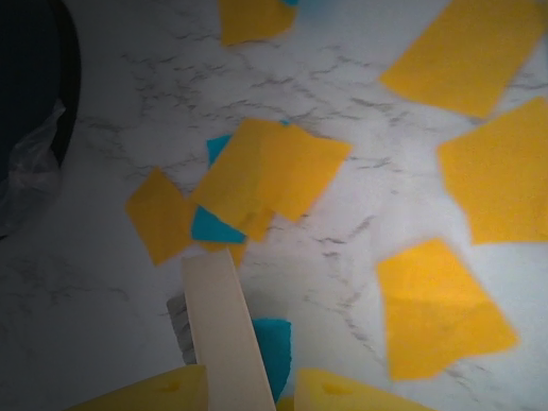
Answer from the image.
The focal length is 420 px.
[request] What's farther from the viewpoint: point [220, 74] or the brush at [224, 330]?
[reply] point [220, 74]
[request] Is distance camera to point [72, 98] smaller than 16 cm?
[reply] no
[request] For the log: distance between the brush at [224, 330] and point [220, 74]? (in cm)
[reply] 16.1 cm
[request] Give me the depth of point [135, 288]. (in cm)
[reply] 25.5 cm
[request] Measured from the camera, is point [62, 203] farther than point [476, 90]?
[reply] yes
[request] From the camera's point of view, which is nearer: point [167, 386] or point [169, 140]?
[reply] point [167, 386]
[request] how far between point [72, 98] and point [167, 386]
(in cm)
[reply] 28.0 cm
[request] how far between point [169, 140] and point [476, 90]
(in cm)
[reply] 17.0 cm
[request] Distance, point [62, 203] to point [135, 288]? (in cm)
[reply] 9.6 cm
